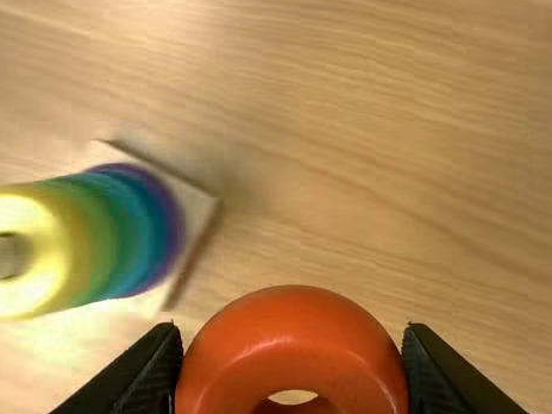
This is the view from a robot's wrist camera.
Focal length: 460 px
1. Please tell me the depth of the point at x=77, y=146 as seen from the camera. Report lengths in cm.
The point at x=77, y=146 sits about 30.2 centimetres away.
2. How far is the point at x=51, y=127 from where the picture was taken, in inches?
The depth is 11.9 inches.
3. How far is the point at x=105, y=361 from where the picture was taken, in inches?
Estimated at 12.1 inches.
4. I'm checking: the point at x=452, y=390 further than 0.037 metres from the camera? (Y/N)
Y.
